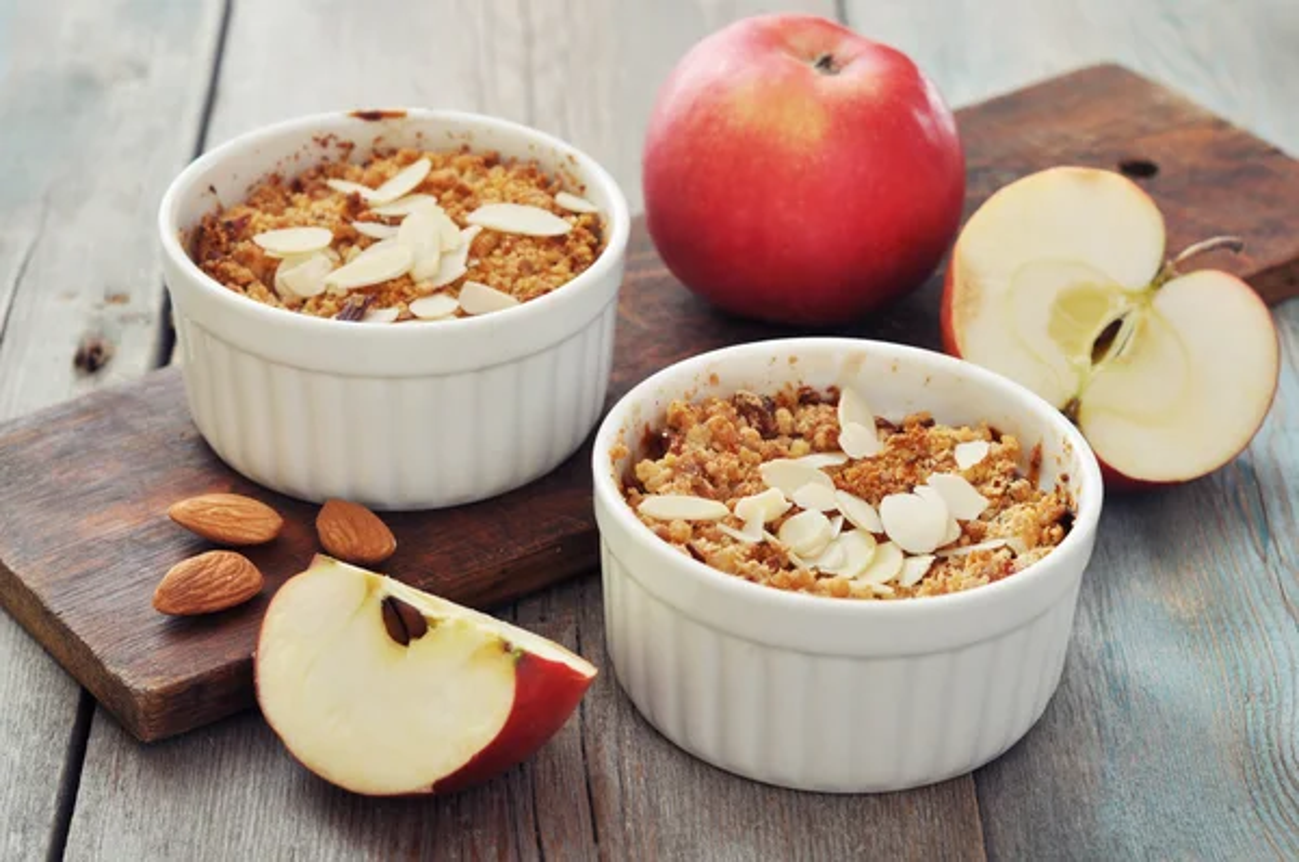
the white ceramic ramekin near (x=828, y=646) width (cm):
9.0
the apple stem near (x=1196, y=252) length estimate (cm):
2.1
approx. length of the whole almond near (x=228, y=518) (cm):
2.4
